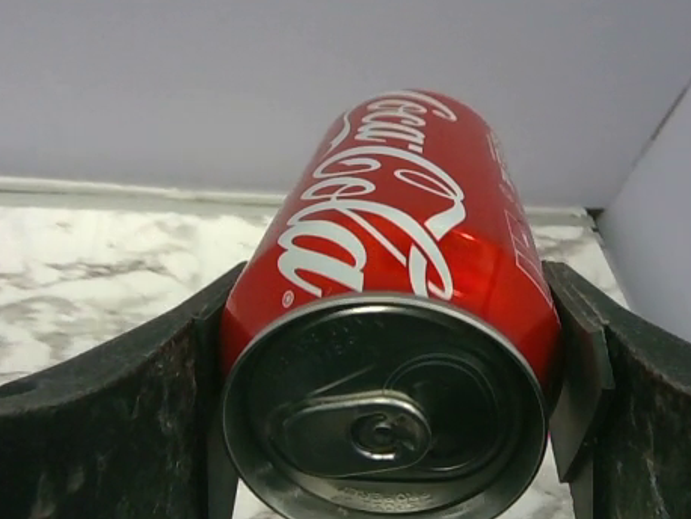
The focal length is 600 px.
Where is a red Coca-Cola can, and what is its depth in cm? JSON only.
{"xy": [391, 331], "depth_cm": 9.3}
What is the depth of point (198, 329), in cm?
10.2
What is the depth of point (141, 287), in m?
0.561
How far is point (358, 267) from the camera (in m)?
0.099
